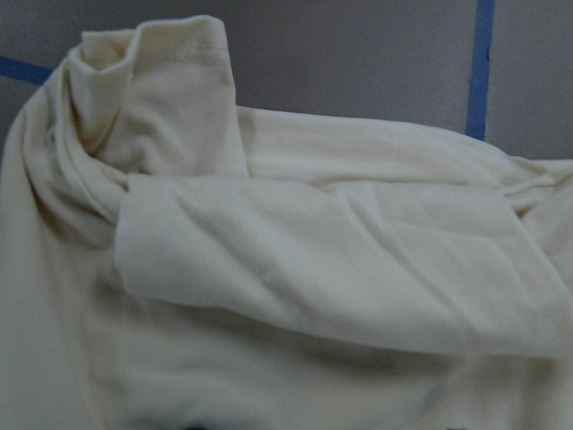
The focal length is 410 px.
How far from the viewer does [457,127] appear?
0.706 ft

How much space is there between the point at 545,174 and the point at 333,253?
0.121 metres

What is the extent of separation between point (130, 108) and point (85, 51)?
0.086 ft

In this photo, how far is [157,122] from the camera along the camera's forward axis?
0.574 feet

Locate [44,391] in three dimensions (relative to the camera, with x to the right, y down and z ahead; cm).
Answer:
(-8.6, 6.2, 14.5)

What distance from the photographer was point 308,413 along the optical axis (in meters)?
0.152

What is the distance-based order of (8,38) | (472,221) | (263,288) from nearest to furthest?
(263,288) < (472,221) < (8,38)

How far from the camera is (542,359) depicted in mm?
169

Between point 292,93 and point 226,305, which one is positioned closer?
point 226,305

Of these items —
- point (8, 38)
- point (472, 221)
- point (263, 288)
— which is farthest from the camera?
point (8, 38)

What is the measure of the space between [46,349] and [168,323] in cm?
4.3

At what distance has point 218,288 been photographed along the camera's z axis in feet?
0.473

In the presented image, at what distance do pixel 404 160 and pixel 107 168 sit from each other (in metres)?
0.127

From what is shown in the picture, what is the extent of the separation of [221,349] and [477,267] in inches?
4.09

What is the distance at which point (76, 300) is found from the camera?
15.9 centimetres

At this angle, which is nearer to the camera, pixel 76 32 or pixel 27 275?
pixel 27 275

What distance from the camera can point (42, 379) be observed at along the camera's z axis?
146mm

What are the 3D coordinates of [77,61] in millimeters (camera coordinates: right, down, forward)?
(-79, -57, 156)

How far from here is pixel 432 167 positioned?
188mm

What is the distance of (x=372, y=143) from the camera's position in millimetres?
188

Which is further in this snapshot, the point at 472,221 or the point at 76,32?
the point at 76,32

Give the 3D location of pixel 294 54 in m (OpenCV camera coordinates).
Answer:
(0.003, -0.085, 0.221)

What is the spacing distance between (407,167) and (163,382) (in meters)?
0.134
